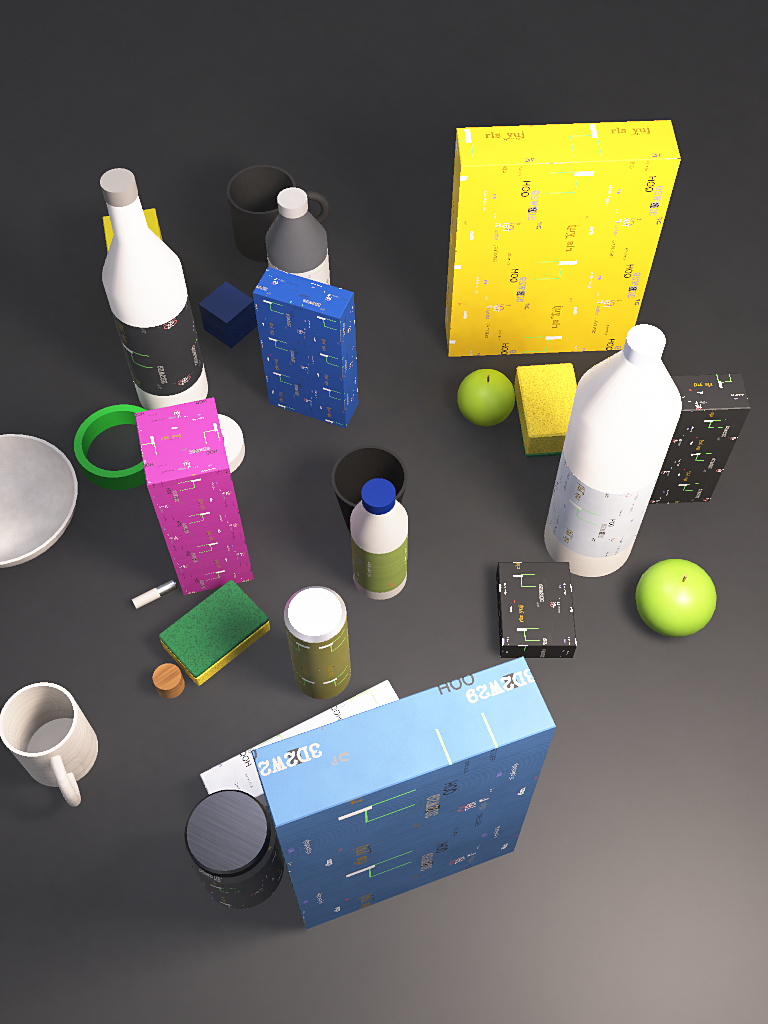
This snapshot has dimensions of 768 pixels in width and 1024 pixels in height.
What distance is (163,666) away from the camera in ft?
3.52

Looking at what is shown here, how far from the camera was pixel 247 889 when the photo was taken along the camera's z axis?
0.92 meters

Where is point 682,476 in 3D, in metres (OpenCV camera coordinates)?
(0.295, -0.035, 1.141)

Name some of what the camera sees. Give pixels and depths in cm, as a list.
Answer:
- box (554,234): 113.0 cm
- battery (154,594): 112.4 cm

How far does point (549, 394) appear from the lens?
1.21 m

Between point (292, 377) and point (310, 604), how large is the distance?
0.31m

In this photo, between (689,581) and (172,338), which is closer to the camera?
(689,581)

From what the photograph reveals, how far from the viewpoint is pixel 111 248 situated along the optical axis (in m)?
1.07

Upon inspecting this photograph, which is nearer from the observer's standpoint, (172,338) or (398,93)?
(172,338)

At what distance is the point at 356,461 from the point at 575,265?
0.30 m

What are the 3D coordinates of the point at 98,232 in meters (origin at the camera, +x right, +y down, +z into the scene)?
(-0.342, -0.335, 1.387)

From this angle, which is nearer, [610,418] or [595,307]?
[610,418]

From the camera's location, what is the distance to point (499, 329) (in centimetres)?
124.9

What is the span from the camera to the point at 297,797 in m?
0.72

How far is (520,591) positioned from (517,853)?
242 millimetres

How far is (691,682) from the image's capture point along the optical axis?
3.555 feet

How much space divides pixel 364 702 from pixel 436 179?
707 mm

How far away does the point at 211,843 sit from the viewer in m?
0.89
